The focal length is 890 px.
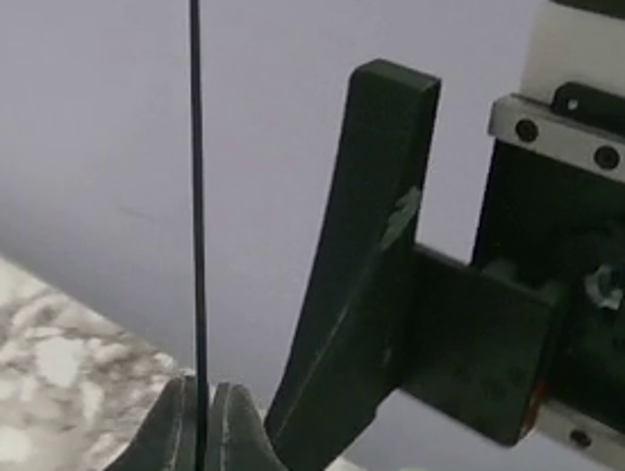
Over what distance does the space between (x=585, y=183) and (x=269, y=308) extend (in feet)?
1.803

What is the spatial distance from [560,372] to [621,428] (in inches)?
0.81

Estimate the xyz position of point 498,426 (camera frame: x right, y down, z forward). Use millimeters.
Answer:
(51, 52, 244)

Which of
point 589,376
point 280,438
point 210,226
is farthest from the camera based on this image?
point 210,226

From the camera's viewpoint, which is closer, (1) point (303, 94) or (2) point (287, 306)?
(1) point (303, 94)

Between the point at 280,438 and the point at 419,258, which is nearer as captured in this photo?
the point at 280,438

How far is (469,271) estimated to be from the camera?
235 millimetres

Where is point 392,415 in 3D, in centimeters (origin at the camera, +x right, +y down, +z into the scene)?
(6.7, 15.4, 75.7)

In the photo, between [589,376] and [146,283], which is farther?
[146,283]

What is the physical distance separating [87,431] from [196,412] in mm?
551

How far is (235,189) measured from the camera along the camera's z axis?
28.27 inches

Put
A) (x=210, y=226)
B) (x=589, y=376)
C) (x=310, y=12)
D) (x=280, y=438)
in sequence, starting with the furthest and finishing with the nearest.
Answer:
(x=210, y=226)
(x=310, y=12)
(x=589, y=376)
(x=280, y=438)

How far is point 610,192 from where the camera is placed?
21.3cm

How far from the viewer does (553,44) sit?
20.8 cm

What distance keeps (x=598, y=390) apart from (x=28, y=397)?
0.502 metres

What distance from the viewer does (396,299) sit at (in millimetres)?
235

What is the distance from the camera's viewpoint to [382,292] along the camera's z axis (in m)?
0.225

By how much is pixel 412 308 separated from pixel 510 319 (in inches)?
1.11

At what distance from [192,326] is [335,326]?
57.4 centimetres

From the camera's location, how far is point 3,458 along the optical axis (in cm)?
58.5

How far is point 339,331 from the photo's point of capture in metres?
0.216

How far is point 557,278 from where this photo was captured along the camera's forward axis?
23.0cm

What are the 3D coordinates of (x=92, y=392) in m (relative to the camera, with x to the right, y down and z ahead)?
(-0.170, 0.121, 0.671)
